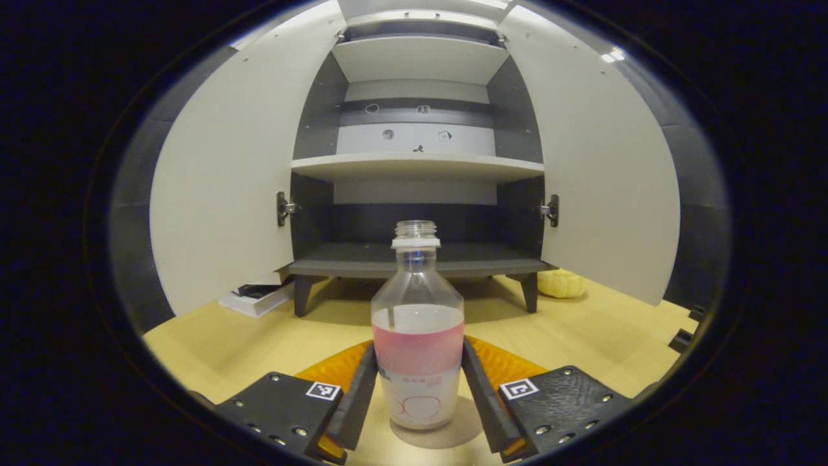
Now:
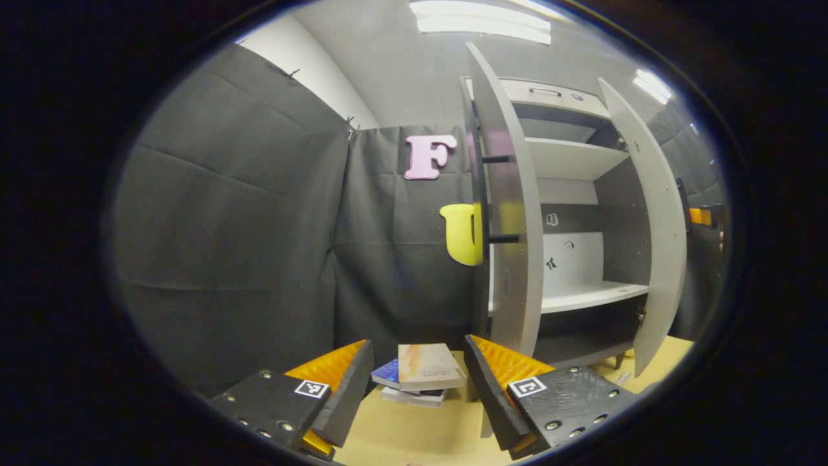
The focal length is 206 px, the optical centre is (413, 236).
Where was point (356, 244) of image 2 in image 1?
hidden
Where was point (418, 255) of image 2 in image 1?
hidden
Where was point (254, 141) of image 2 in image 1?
out of view
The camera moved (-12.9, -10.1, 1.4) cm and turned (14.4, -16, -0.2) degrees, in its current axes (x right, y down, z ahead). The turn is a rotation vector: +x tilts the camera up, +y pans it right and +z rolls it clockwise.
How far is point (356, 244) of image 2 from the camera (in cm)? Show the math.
Match in image 1: hidden, so can't triangulate
Depth by eye ≈ 72.5 cm
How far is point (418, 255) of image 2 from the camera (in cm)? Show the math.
Match in image 1: hidden, so can't triangulate
Depth by eye ≈ 69.7 cm
